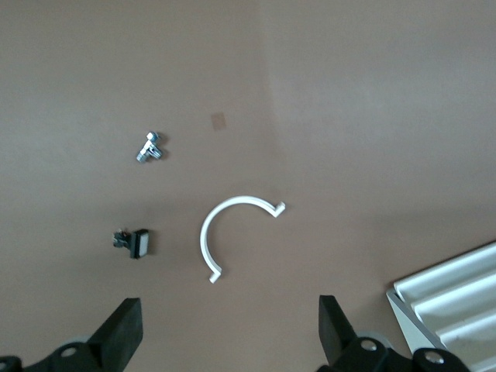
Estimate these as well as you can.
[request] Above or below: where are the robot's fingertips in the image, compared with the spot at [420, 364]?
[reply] above
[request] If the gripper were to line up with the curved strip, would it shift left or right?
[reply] right
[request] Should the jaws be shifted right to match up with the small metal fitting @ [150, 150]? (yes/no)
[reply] no
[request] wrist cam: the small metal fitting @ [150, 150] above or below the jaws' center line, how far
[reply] up: 9.8 cm
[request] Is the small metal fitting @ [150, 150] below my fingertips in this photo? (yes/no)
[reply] no
